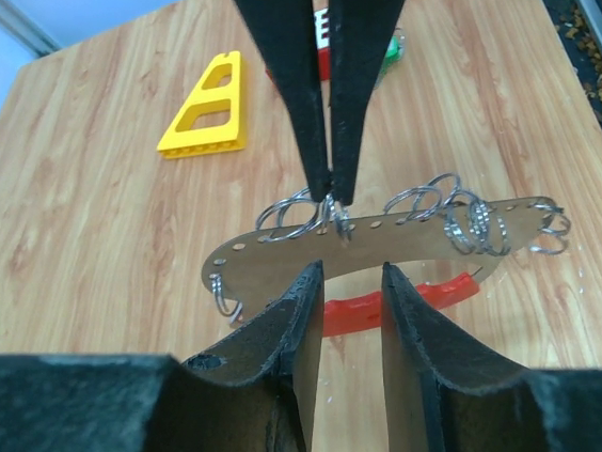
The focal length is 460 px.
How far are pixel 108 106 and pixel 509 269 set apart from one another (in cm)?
50.8

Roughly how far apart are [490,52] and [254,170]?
229 mm

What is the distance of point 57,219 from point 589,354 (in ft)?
1.663

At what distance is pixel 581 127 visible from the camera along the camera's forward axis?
303 mm

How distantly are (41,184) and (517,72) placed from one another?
0.522 meters

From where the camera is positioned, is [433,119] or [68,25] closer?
[433,119]

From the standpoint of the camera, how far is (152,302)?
0.402 metres

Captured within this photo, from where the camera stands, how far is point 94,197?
1.675 ft

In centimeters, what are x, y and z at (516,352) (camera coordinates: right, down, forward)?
(12.6, 7.4, 25.7)

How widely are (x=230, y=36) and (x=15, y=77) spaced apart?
397 mm

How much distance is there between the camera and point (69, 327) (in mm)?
432

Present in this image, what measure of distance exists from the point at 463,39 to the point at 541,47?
6.8 cm

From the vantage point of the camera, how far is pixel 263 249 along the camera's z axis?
0.513 ft

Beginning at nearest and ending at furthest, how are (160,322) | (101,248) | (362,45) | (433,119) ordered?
(362,45)
(433,119)
(160,322)
(101,248)

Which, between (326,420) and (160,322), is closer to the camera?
(326,420)

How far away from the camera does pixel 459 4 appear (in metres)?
0.412

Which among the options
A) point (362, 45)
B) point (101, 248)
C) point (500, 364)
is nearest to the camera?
point (500, 364)

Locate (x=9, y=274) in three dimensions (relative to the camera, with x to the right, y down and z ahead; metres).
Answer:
(-0.295, 0.049, 0.508)

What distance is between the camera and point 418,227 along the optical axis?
16.3 centimetres

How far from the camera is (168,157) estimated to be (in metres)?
0.483

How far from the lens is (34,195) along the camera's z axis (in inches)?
22.05

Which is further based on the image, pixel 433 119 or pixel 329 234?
pixel 433 119

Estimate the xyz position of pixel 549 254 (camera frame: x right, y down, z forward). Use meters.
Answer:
(0.156, 0.018, 0.274)
